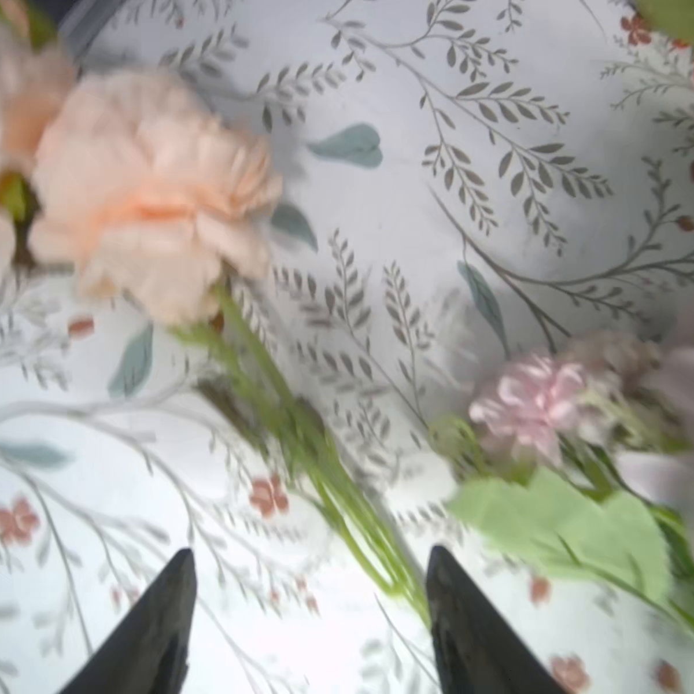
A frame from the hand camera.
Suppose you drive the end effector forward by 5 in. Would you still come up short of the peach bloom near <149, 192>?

No

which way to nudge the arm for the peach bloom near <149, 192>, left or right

Pretty sure it's left.

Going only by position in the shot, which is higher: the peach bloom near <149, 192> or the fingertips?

In the shot, the peach bloom near <149, 192> appears higher than the fingertips.

